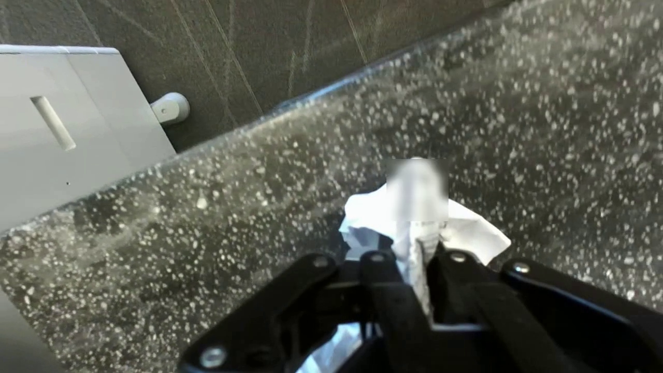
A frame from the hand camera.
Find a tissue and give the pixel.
<422, 215>
